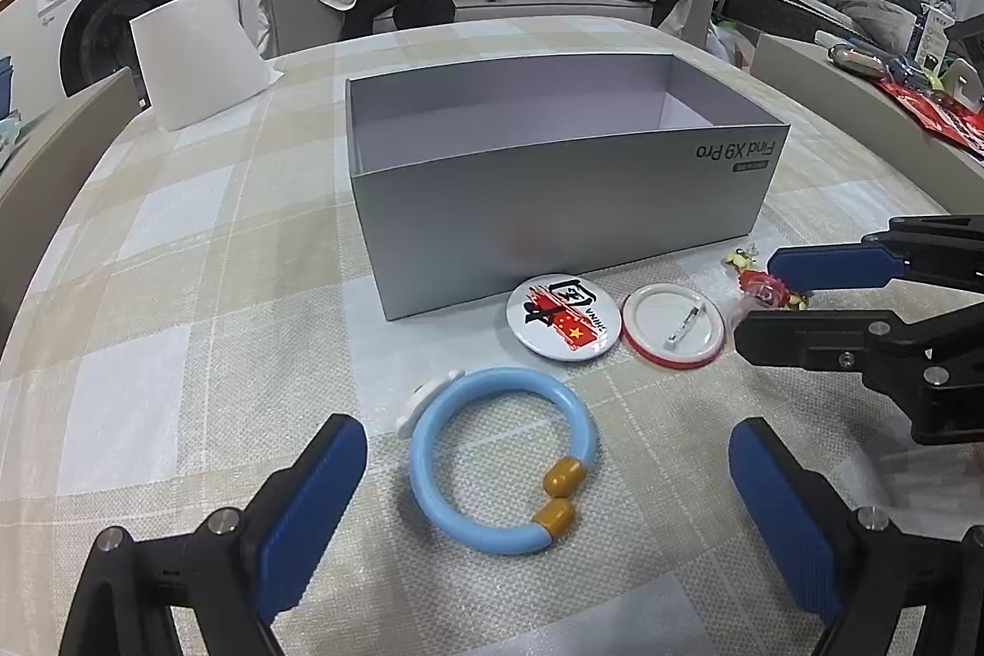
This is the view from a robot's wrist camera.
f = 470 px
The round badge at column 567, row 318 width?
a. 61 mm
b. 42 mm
b. 42 mm

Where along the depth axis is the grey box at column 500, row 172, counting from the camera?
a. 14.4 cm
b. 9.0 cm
a. 14.4 cm

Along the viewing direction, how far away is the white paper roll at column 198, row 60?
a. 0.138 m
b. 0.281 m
b. 0.281 m

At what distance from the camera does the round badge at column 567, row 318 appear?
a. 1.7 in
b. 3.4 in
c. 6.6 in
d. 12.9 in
c. 6.6 in

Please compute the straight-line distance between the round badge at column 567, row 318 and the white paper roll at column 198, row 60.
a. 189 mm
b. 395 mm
b. 395 mm

